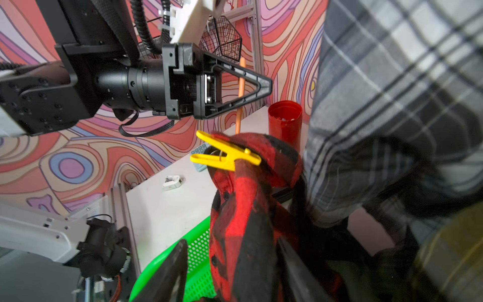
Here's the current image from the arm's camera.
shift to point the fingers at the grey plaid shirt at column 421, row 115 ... 7.8cm right, 6.9cm up
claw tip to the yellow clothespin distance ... 6.3cm
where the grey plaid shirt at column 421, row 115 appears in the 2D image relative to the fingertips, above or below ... above
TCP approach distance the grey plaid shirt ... 0.7cm
